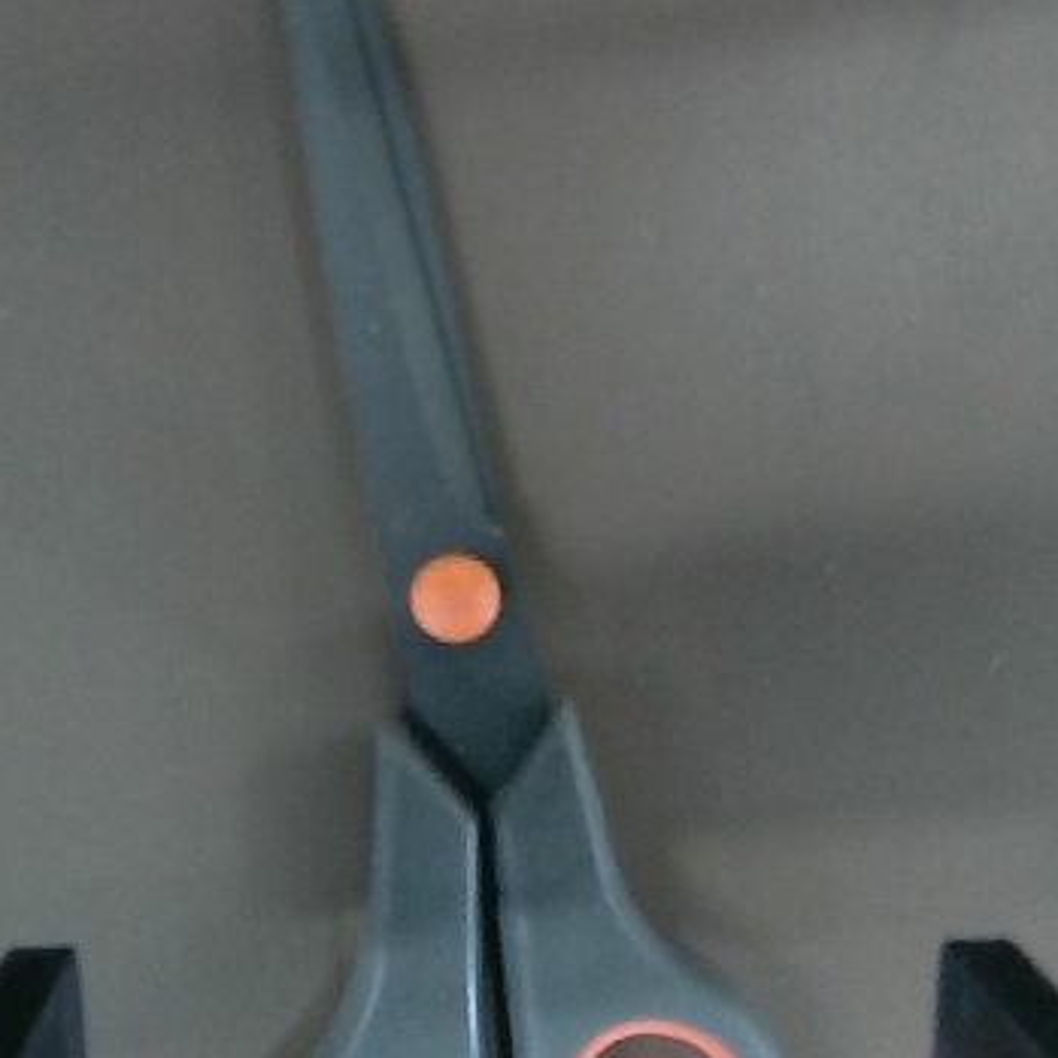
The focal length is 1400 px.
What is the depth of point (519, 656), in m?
0.16
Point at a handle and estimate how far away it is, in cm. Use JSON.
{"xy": [595, 983], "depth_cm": 16.4}
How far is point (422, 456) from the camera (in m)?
0.16
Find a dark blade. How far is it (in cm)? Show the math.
Position in the image: (480, 698)
Edges: (339, 332), (457, 305)
Size in pixels = sqrt((457 - 339)**2 + (332 - 305)**2) = 121 px
True size ~ 1.3 cm
Depth = focal length * true size / size in pixels = 1400 * 1.3 / 121 = 15.0 cm
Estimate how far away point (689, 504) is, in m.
0.16
